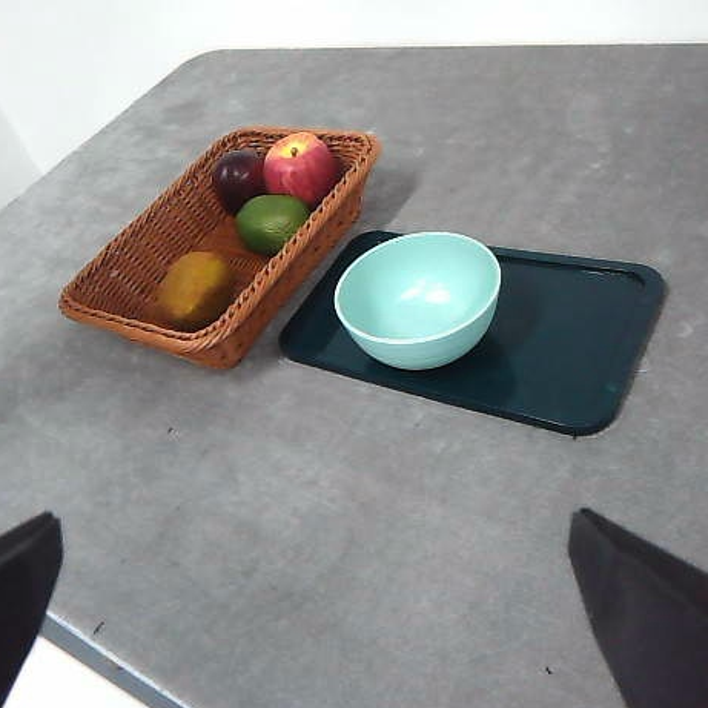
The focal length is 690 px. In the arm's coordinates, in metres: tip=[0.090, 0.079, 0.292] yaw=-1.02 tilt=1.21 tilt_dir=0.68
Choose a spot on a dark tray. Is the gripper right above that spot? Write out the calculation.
Dark tray: pixel (581, 346)
Where the gripper would land: below the picture
Offset right in the picture ≈ 0.110 m
Offset up in the picture ≈ 0.298 m
Picture right, in the arm's axes = (cos(yaw), sin(yaw)) = (cos(-1.02), sin(-1.02)) = (0.523, -0.852)
Picture up, in the arm's axes = (-sin(yaw), cos(yaw)) = (0.852, 0.523)
Move = offset right × picture right + offset up × picture up = 0.110 × (0.523, -0.852) + 0.298 × (0.852, 0.523) = (0.311, 0.062) m
Target = tip + move = (0.090, 0.079) + (0.311, 0.062) = (0.401, 0.141) m
Distance to move = √(0.311² + 0.062²) = 0.317 m
Lined up (within 0.02 m)? 0.317 ≥ 0.02, so no
